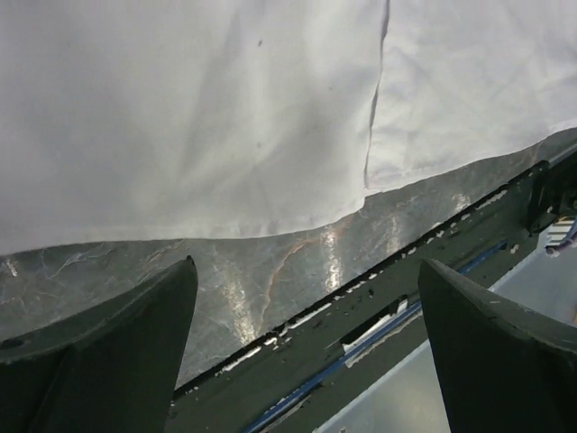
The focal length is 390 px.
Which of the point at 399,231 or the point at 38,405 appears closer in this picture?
the point at 38,405

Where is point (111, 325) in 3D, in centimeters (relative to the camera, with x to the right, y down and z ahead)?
(-3.8, 2.4, 8.7)

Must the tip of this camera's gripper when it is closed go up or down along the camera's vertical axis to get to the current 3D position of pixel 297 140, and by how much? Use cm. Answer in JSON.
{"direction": "up", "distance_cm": 5.7}

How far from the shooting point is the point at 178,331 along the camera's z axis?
127 millimetres

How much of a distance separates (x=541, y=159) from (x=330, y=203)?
0.267 metres

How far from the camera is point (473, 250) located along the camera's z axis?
13.70 inches

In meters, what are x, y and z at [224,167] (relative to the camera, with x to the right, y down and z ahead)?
(-0.029, -0.022, 0.178)

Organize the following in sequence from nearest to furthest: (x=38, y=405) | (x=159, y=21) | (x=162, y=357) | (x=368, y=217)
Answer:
(x=38, y=405) < (x=162, y=357) < (x=159, y=21) < (x=368, y=217)

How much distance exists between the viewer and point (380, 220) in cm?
25.4

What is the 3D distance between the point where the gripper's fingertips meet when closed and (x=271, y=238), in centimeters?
6.2

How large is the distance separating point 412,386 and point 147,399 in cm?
34.2

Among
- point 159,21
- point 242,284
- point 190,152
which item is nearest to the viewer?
point 159,21

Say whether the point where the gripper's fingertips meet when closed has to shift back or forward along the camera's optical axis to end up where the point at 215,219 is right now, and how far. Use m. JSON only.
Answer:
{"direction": "forward", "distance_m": 0.036}

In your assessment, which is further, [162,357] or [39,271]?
[39,271]

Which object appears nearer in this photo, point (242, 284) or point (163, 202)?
point (163, 202)

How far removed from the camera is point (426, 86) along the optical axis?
0.231 meters

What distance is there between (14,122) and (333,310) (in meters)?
0.201

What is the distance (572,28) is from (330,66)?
0.830ft

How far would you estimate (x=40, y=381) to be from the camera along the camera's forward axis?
2.53 inches

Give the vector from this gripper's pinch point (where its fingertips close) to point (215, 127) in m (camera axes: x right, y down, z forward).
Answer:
(-0.038, -0.057, 0.020)

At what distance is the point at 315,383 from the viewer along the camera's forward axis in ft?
0.914

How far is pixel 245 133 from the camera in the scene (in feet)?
0.582

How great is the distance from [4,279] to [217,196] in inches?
3.34

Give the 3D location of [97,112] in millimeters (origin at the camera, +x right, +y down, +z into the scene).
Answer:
(-68, -37, 144)

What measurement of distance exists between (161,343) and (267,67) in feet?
0.394

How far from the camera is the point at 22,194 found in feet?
0.461

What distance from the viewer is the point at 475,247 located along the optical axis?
34.7 centimetres
